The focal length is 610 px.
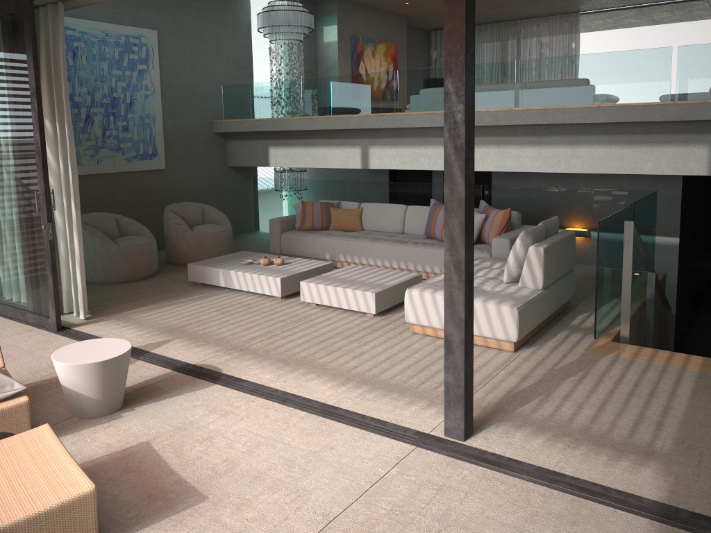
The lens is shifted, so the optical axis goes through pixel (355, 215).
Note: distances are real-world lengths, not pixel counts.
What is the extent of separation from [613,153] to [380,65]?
23.4 ft

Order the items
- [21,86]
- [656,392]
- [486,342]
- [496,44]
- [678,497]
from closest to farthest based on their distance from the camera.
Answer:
[678,497]
[656,392]
[486,342]
[21,86]
[496,44]

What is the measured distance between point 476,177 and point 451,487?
23.7 feet

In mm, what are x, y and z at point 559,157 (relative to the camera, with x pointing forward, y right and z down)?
(7245, 2406, -675)

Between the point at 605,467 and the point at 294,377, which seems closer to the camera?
the point at 605,467

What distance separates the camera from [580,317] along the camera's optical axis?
5615 millimetres

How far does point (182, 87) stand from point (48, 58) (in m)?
3.89

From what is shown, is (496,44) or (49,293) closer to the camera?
(49,293)

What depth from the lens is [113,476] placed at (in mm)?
3175

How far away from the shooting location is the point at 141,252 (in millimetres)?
7386

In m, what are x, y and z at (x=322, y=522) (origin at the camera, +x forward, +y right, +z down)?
(2.76, -0.15, 1.39)

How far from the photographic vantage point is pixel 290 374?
4.43 m

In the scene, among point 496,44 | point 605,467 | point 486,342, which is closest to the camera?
point 605,467

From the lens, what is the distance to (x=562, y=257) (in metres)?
5.50

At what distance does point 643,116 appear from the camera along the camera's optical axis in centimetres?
640

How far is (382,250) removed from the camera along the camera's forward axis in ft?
24.2

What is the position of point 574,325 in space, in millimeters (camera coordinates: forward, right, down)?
(5401, 1928, 970)

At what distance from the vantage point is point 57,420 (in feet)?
12.5

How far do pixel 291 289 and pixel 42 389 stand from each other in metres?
2.69

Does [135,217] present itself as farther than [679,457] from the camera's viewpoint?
Yes

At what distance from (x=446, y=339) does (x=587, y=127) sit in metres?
4.54

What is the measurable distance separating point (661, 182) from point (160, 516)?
751 centimetres

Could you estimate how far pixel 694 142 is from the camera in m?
6.43
